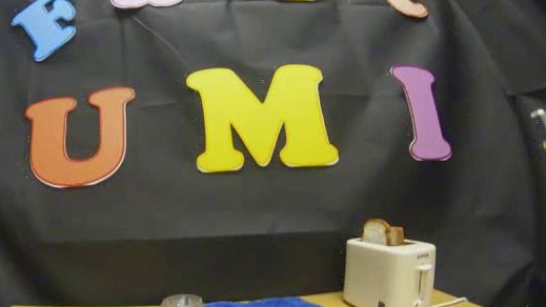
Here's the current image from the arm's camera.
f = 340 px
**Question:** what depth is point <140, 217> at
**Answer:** Approximately 64.6 cm.

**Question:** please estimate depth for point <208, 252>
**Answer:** I'd say 65.3 cm.

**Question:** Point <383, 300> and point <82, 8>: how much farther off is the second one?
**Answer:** Depth difference is 29.3 cm.

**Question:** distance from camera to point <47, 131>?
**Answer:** Around 67.9 cm.

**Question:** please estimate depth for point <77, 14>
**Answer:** That's 80.6 cm.

